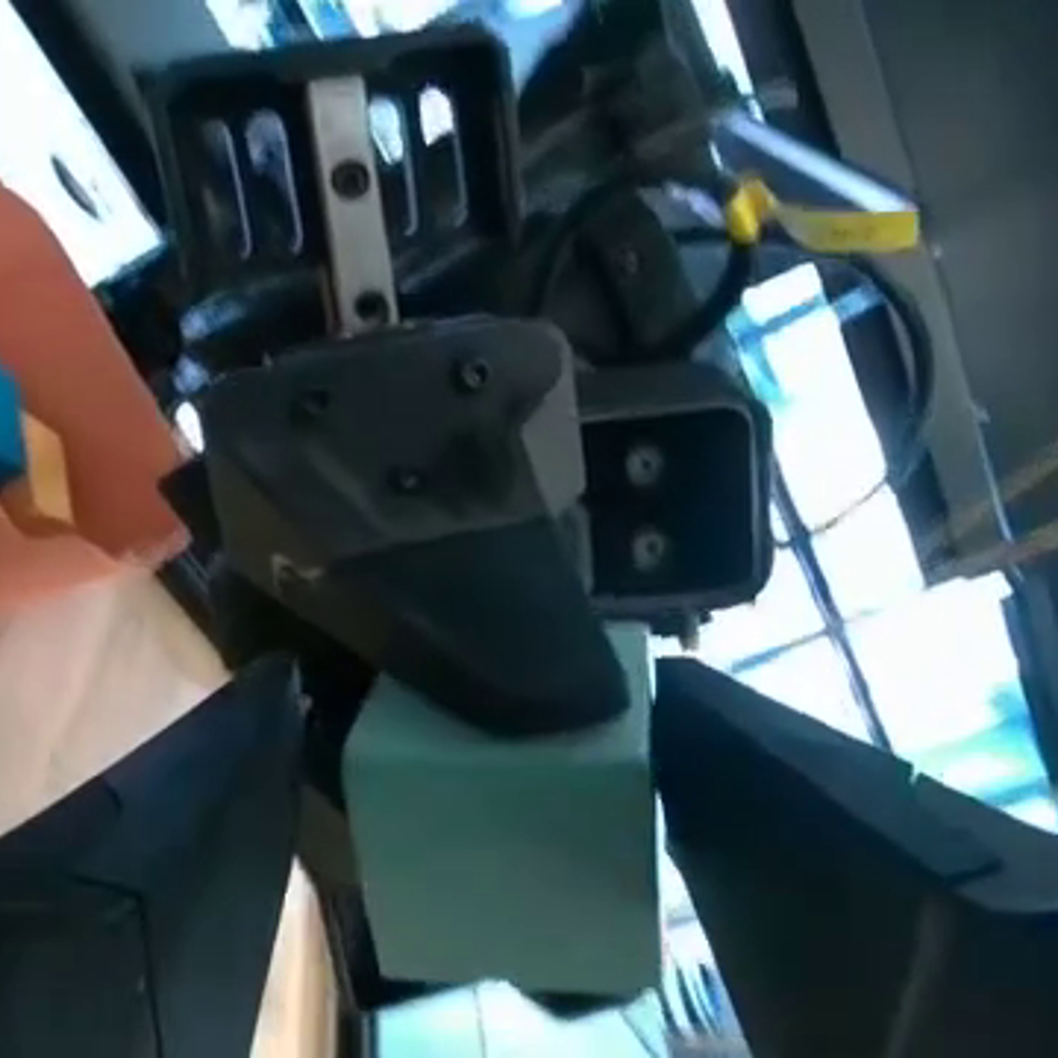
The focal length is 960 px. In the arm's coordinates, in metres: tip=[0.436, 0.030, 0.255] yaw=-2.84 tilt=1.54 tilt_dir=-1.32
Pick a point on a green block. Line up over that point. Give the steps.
Green block: pixel (506, 827)
Spot straight below the gripper: (490, 695)
Error right in the image ~ 0.006 m
Error up in the image ~ -0.014 m
Image right, in the arm's axes = (cos(yaw), sin(yaw)) = (cos(-2.84), sin(-2.84)) = (-0.955, -0.297)
Image up, in the arm's axes = (-sin(yaw), cos(yaw)) = (0.297, -0.955)
Move = error right * image right + error up * image up = 0.006 * (-0.955, -0.297) + (-0.014) * (0.297, -0.955) = (-0.010, 0.012) m
New position = tip + move = (0.436, 0.030) + (-0.010, 0.012) = (0.426, 0.042) m
Distance to move = sqrt((-0.010)**2 + 0.012**2) = 0.016 m
Lined up before the move (within 0.02 m)? 0.016 < 0.02, so yes
